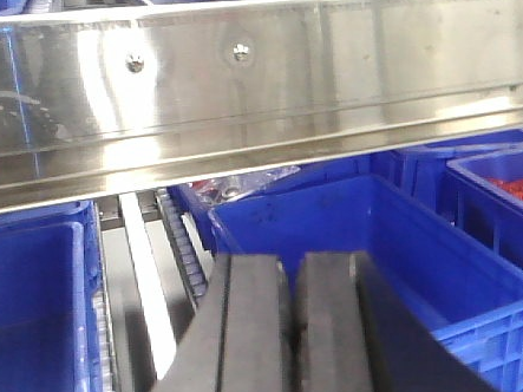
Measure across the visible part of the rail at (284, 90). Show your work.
Actual size ≈ 9.8 cm
Edges: (278, 0), (290, 162)
Size in the image = √((290 - 278)² + (162 - 0)²) = 162 px
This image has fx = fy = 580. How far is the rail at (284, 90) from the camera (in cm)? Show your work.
Distance = focal length × actual size / size in the image = 580 × 9.8 / 162 = 35.1 cm
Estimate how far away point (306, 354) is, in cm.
8.9
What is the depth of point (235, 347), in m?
0.09
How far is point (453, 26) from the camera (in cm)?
37.4
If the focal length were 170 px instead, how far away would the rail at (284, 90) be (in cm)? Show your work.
Distance = focal length × actual size / size in the image = 170 × 9.8 / 162 = 10.3 cm
